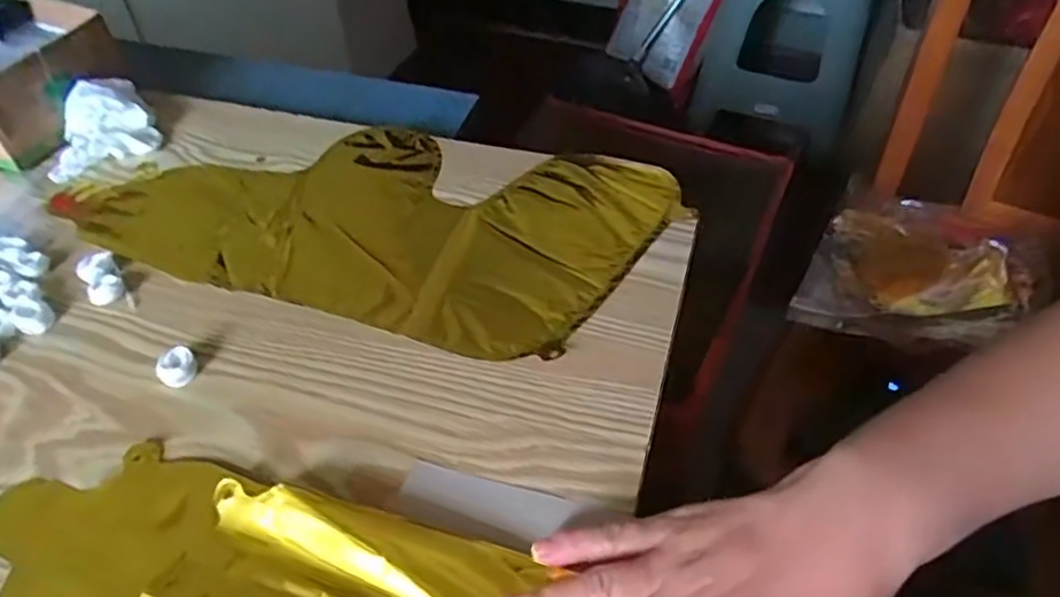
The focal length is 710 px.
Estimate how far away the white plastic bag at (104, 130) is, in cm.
54.8
